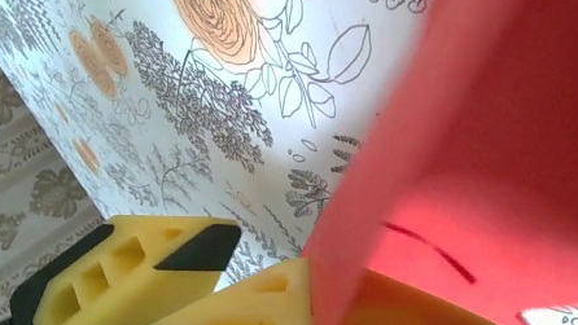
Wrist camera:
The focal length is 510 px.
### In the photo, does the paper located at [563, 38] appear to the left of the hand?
No

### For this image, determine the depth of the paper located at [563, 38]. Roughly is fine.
64 mm

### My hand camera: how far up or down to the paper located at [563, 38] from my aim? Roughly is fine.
Up 51 mm

